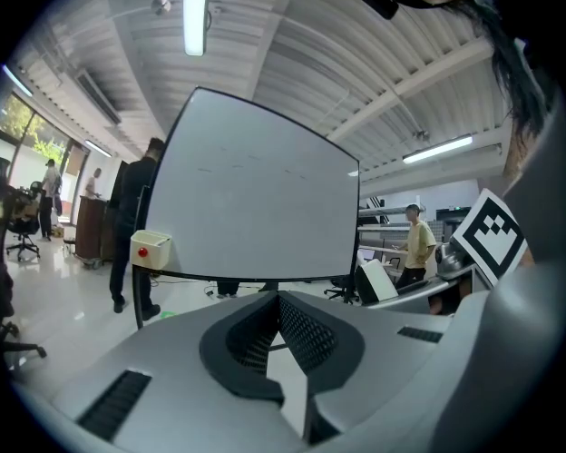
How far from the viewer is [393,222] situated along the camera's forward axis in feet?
9.883

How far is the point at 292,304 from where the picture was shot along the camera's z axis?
8.8cm

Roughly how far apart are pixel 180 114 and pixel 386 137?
2940 millimetres

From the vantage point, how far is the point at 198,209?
472mm

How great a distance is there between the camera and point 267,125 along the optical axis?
594 millimetres

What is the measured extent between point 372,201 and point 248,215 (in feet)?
14.014

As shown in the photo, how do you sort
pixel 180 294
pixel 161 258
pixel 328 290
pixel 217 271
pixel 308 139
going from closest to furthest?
pixel 161 258 → pixel 217 271 → pixel 308 139 → pixel 180 294 → pixel 328 290

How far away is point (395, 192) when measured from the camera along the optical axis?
2900 mm

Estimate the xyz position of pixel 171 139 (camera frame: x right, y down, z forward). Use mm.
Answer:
(-454, -356, 408)

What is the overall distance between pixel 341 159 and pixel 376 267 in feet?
2.933

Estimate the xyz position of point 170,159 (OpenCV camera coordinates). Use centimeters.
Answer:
(-44.4, -26.3, 41.3)

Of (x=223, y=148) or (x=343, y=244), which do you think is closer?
(x=223, y=148)

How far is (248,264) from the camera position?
0.556m

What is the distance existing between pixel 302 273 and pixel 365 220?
11.469 feet

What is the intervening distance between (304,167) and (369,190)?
11.388ft

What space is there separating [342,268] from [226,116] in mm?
1056

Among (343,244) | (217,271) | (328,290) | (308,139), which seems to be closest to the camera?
(217,271)

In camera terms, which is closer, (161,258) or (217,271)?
(161,258)

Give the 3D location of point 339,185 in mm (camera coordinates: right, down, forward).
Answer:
(359, -257, 809)

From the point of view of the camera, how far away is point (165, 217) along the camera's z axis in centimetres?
41.6

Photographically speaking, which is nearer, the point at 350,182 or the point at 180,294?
the point at 350,182

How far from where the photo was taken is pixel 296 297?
97 millimetres

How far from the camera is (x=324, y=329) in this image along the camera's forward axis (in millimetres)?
60
